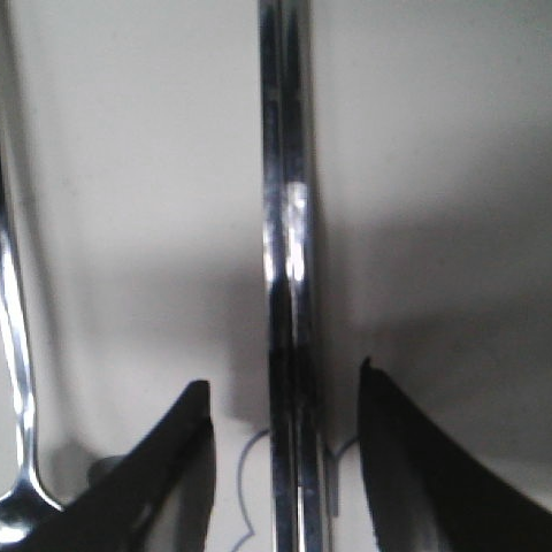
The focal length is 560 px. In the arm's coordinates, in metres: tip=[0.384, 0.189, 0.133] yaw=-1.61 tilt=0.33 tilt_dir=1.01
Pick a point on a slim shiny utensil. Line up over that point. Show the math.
Slim shiny utensil: pixel (298, 488)
Going straight down, the gripper lands at: (304, 393)
Error right in the picture: about -0.002 m
Error up in the picture: about -0.024 m
Picture right, in the arm's axes = (cos(yaw), sin(yaw)) = (cos(-1.61), sin(-1.61)) = (-0.039, -0.999)
Picture up, in the arm's axes = (-sin(yaw), cos(yaw)) = (0.999, -0.039)
Move = error right * picture right + error up * picture up = -0.002 * (-0.039, -0.999) + (-0.024) * (0.999, -0.039) = (-0.024, 0.003) m
New position = tip + move = (0.384, 0.189) + (-0.024, 0.003) = (0.360, 0.192) m
Length of the move = sqrt((-0.024)^2 + 0.003^2) = 0.024 m
Lined up before the move (within 0.02 m)? 0.024 >= 0.02, so no
